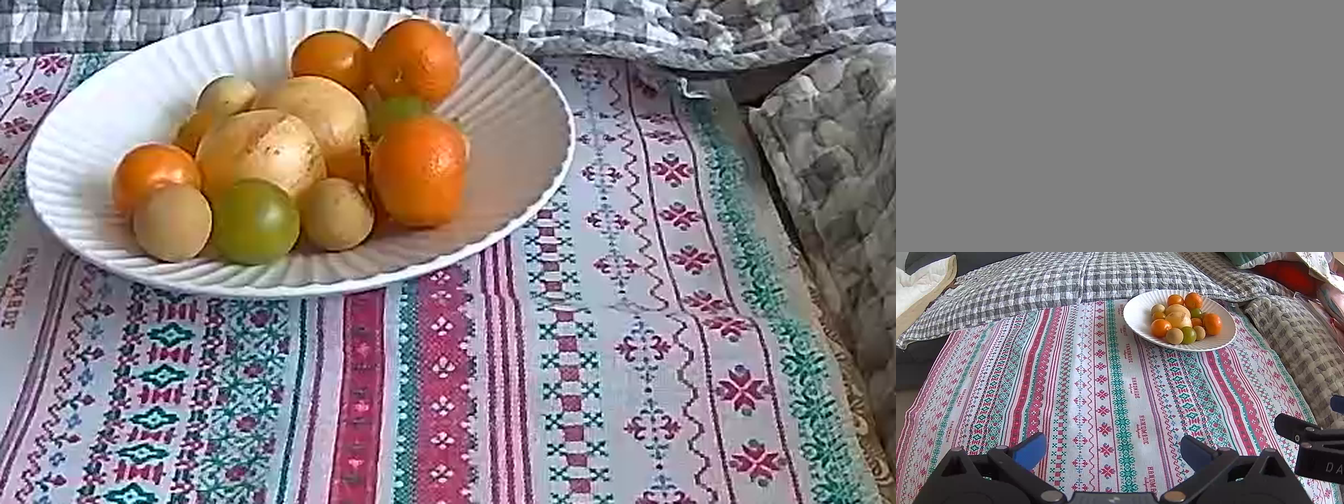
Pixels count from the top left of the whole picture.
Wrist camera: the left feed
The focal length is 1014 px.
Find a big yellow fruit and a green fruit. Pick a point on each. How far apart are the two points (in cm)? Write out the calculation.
Big yellow fruit: pixel (262, 151), depth: about 34.9 cm
Green fruit: pixel (255, 219), depth: about 33.4 cm
Gap across the image: about 2.7 cm
Depth gap = 34.9 - 33.4 = 1.5 cm
Straight-line distance = sqrt(gap across the image^2 + depth gap^2) = sqrt(2.7^2 + 1.5^2) = 3.1 cm
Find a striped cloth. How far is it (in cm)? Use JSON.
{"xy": [398, 484], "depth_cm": 30.4}
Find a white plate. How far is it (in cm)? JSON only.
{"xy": [520, 104], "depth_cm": 40.4}
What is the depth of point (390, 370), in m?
0.338
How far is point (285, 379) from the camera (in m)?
0.335
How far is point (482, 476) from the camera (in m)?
0.307
